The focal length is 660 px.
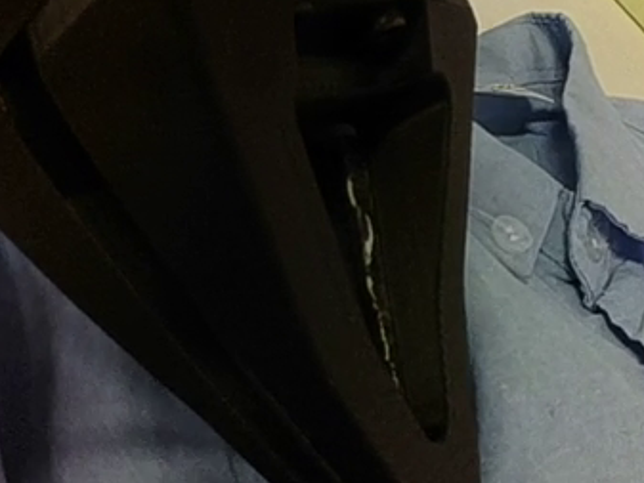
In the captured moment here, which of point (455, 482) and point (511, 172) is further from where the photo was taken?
point (511, 172)

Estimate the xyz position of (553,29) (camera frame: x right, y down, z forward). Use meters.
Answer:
(0.091, -0.086, 0.243)

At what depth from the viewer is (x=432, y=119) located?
9.2 centimetres

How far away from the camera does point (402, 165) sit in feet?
0.306

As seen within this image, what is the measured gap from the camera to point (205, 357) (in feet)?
0.241

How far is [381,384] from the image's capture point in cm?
7.1

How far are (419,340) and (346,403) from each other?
2.3cm

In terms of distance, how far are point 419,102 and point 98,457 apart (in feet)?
0.263

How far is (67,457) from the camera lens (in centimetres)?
10.6

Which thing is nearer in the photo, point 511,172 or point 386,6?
point 386,6

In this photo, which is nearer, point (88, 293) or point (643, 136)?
point (88, 293)

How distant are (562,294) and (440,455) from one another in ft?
0.326

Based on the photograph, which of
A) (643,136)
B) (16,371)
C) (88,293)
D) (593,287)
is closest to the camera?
(88,293)

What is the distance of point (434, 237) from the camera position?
0.292 ft

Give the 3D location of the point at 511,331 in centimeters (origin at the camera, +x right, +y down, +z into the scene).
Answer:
(4.2, 2.0, 14.1)

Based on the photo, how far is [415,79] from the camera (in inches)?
3.46

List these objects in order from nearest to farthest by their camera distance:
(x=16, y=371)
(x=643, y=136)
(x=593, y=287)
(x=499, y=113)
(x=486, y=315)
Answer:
(x=16, y=371) → (x=486, y=315) → (x=593, y=287) → (x=499, y=113) → (x=643, y=136)

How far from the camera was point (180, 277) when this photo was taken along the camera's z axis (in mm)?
64

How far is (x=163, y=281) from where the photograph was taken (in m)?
0.072

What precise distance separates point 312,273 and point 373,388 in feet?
0.053

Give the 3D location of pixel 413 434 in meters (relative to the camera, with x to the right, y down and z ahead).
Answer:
(0.011, 0.023, 0.076)

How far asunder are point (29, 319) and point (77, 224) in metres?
0.064

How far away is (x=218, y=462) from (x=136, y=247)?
5.8cm
